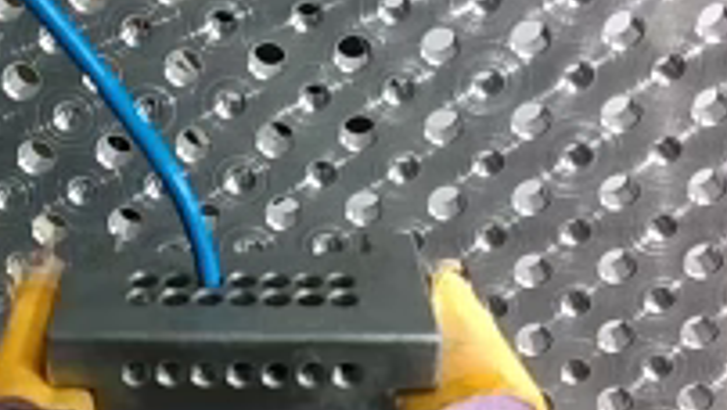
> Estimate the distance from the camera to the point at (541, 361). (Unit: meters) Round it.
0.29 meters.
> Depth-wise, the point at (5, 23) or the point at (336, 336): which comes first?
The point at (336, 336).
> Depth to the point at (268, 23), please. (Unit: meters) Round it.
0.25 meters.
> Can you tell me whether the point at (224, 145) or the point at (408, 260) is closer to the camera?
The point at (408, 260).
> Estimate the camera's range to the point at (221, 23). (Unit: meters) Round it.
0.25 meters.
